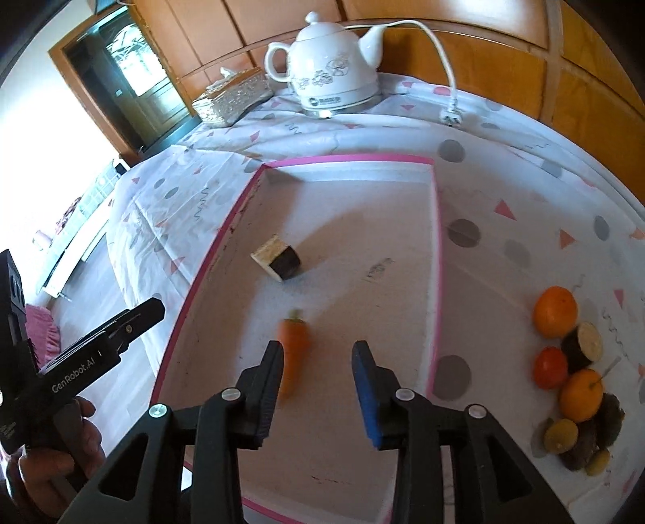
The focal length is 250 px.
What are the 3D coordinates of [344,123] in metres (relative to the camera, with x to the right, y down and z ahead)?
(0.039, -0.225, 0.300)

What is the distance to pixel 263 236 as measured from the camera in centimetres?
23.4

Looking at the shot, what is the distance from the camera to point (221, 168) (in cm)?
34.0

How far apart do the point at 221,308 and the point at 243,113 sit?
0.50 m

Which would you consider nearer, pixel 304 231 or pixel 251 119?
pixel 304 231

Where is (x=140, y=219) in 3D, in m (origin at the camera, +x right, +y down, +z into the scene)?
(-0.321, -0.114, 0.358)

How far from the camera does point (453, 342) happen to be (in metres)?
0.15

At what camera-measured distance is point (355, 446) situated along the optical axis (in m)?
0.13

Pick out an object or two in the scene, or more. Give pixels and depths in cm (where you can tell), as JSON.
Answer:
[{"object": "red tomato", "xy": [550, 367]}, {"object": "small carrot", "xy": [294, 342], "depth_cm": 16.3}, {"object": "kettle", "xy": [335, 72], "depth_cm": 27.0}, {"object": "pink-rimmed tray", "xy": [436, 249], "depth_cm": 15.2}]

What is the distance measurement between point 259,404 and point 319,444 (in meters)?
0.09

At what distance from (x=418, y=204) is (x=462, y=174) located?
76mm

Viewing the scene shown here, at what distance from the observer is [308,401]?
15.1 cm

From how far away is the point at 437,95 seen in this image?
285mm

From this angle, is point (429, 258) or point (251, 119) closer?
point (429, 258)

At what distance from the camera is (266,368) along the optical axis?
0.09 m

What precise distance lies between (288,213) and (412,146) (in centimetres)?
16.4

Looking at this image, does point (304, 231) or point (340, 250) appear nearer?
point (340, 250)

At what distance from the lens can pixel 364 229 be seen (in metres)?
0.20
